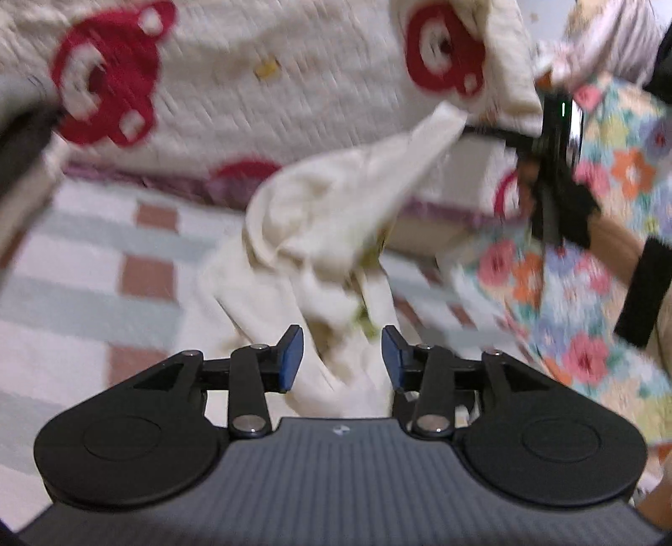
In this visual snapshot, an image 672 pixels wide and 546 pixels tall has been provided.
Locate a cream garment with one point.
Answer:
[336,219]

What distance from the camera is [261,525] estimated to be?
0.034 metres

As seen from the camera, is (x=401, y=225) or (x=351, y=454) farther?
(x=401, y=225)

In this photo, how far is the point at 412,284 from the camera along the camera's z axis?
0.672 metres

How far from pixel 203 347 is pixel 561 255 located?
3.139 feet

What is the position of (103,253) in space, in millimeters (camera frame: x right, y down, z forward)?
(-283, -10, 295)

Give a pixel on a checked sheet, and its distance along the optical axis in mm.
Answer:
(83, 269), 261 mm

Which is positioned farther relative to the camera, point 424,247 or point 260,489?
point 424,247

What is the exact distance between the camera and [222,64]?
0.368 m

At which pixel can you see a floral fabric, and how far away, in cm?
[588, 303], 69.4 cm

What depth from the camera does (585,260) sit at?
2.406 ft

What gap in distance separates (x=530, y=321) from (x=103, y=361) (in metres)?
0.991

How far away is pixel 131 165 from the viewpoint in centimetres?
39.8

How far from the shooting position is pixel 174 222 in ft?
1.359

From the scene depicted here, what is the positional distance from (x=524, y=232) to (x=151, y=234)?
92.4cm

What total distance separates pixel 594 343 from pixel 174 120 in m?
1.070

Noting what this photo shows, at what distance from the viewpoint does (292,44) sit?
388 mm

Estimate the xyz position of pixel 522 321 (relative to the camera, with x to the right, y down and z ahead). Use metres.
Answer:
(0.541, 0.180, 0.835)

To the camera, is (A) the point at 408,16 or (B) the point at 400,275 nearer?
(A) the point at 408,16

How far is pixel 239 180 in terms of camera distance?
498mm
